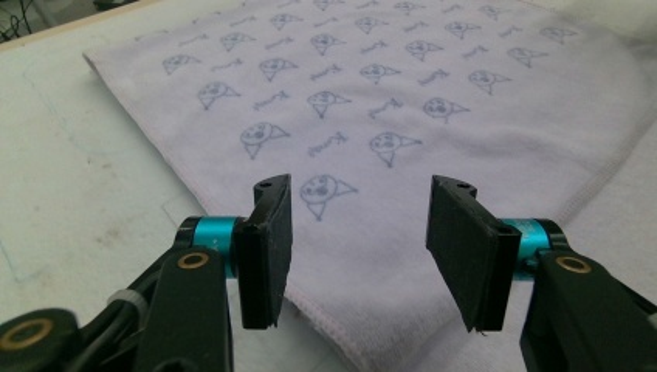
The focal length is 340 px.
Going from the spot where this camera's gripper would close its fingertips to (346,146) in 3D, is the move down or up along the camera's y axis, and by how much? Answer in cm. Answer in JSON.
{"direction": "up", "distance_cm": 3.2}

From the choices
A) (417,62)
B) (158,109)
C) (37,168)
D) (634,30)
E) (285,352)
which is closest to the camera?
(285,352)

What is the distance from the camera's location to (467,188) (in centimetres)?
10.1

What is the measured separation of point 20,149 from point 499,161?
0.995 feet

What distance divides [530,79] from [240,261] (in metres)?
0.27

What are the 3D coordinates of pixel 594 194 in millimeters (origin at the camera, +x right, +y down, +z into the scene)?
(147, 5, 185)

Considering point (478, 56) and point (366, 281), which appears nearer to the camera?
point (366, 281)

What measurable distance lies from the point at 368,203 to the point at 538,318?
11.8 centimetres

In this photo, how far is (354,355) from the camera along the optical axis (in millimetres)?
130

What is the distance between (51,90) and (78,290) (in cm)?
18.8

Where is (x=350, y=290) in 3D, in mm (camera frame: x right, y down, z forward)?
(10, 47, 152)

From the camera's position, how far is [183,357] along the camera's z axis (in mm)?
48

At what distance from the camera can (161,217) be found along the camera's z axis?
181mm

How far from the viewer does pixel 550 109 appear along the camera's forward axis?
233 mm

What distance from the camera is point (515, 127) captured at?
220 mm

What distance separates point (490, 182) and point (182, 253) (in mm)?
174

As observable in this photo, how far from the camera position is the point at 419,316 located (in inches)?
5.67

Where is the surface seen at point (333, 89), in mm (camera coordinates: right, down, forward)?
(4, -73, 253)

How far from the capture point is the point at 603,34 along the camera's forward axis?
0.30m

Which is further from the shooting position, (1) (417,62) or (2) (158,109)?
(1) (417,62)

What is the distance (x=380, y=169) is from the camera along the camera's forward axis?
198mm

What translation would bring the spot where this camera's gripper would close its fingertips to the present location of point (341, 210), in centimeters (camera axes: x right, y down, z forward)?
(-0.3, 0.5, 6.7)

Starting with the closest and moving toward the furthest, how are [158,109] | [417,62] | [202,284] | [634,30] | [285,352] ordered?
[202,284]
[285,352]
[158,109]
[417,62]
[634,30]

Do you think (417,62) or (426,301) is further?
(417,62)

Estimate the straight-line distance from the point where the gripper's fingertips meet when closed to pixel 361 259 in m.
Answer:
0.06

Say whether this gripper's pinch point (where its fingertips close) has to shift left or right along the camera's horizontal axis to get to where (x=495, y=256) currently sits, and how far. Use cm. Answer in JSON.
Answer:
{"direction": "right", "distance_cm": 2.6}

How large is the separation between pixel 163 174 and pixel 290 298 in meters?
0.11
